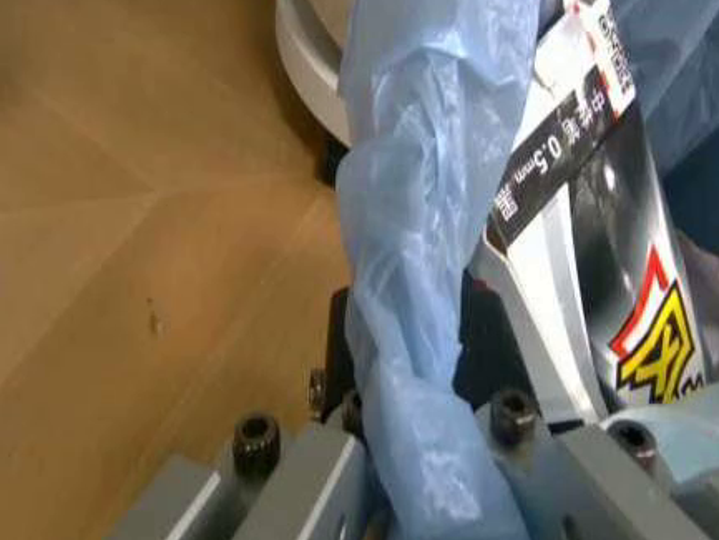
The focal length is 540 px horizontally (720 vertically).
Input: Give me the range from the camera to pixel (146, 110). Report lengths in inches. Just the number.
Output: 25.8
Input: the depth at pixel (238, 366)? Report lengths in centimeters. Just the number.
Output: 53.2
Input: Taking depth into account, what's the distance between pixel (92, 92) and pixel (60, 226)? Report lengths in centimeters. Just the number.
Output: 15.2
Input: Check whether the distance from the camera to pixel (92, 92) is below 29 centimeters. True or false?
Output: False.
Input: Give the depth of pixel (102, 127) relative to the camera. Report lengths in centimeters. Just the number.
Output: 63.7
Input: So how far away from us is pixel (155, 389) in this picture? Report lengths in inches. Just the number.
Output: 20.2
